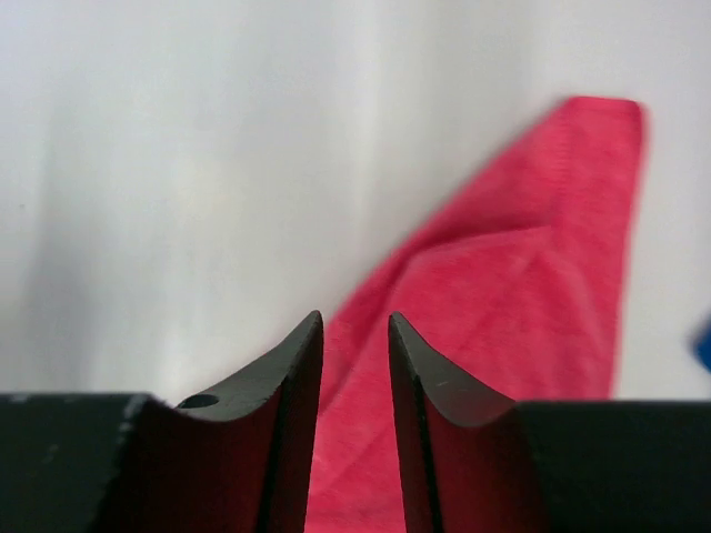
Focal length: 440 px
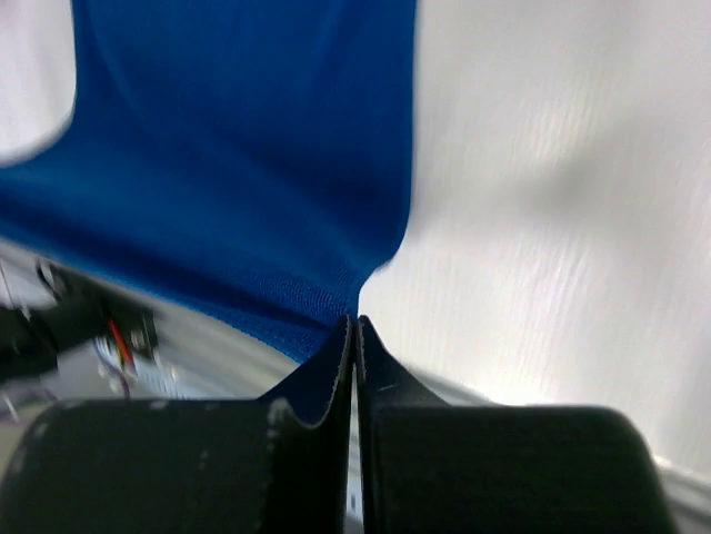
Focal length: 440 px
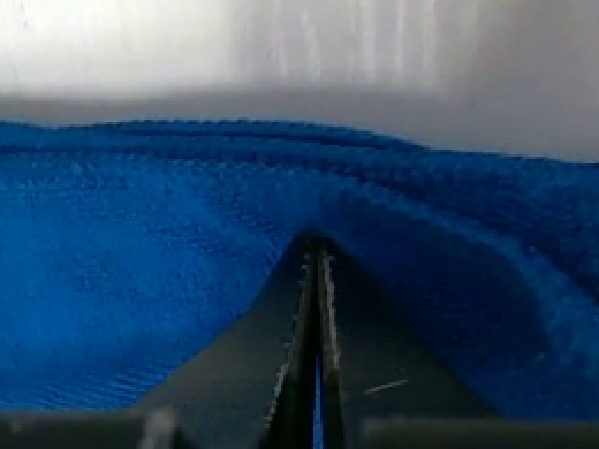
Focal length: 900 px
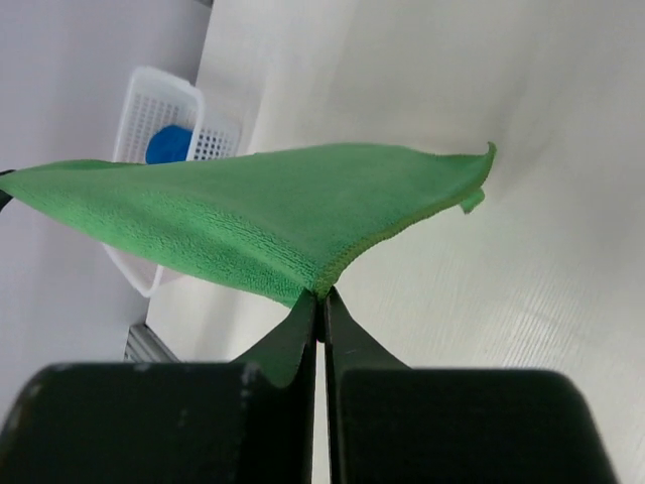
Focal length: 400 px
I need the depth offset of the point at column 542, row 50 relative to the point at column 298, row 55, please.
Close to -21.0 cm.

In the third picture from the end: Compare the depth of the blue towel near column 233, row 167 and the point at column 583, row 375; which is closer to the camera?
The point at column 583, row 375, I think.

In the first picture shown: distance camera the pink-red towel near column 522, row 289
About 26.0 cm from the camera.

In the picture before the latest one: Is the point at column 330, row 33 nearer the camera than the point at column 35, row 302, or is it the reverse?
The point at column 330, row 33 is the nearer one.

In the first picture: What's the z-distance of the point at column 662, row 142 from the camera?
26.3 cm, roughly.

